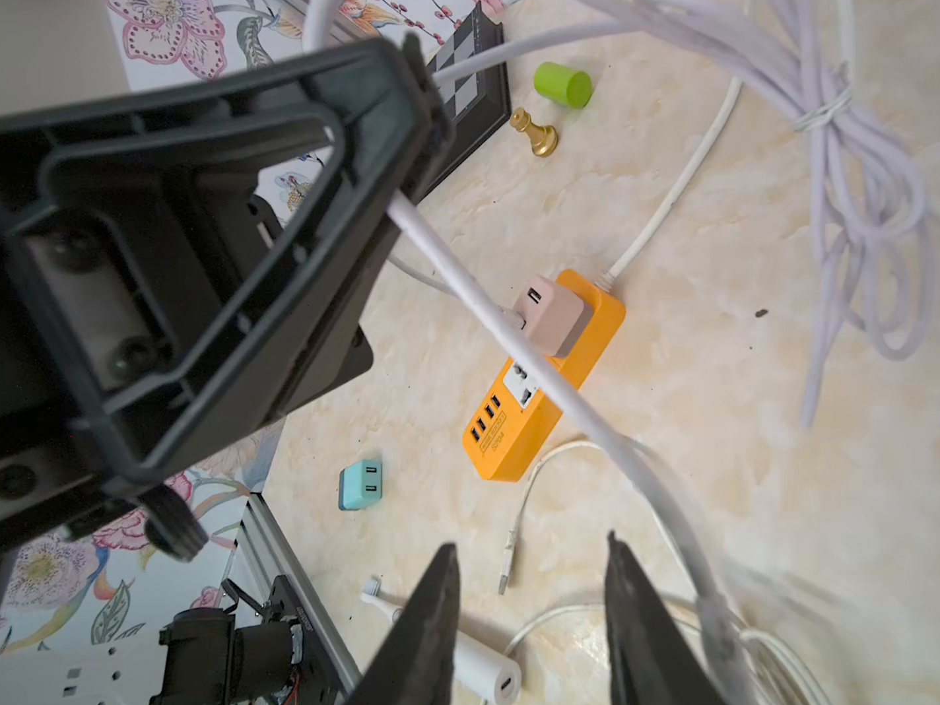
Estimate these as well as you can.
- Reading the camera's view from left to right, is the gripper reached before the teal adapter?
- no
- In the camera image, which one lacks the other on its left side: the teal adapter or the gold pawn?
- the teal adapter
